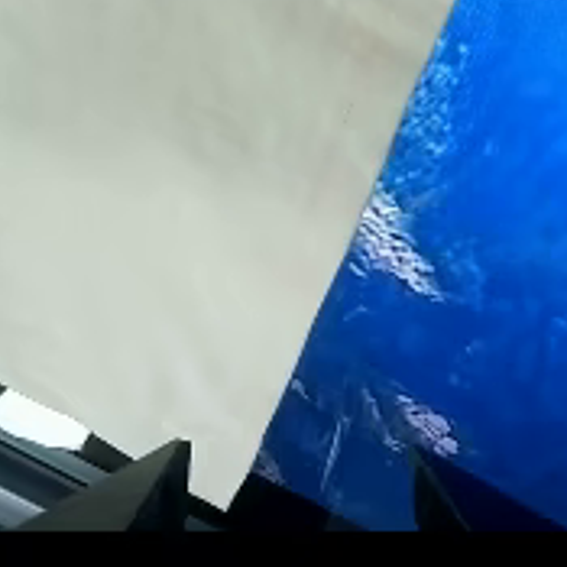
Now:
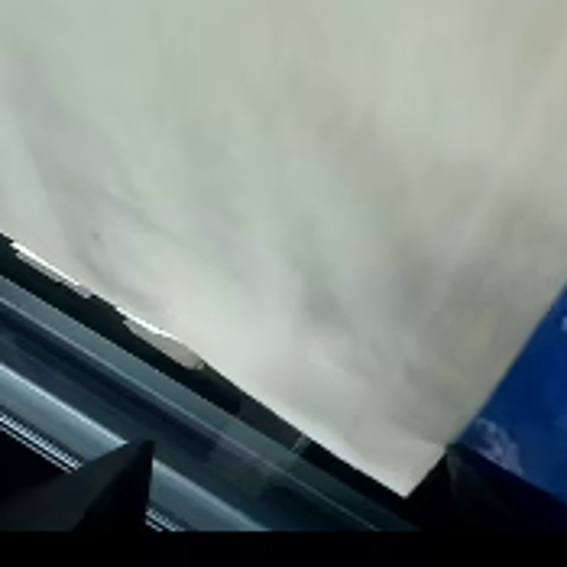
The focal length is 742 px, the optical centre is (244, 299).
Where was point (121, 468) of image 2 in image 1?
on the gripper
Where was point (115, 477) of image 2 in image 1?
on the gripper
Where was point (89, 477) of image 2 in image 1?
on the gripper
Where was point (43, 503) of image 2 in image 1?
on the gripper
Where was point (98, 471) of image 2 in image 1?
on the gripper
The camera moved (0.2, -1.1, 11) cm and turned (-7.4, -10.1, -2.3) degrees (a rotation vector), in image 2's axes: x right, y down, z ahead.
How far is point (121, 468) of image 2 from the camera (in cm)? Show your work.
In image 1: it moves with the camera, so can't triangulate
Estimated depth ≈ 14.4 cm
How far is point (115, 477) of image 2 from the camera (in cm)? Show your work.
In image 1: it moves with the camera, so can't triangulate
Estimated depth ≈ 13.9 cm
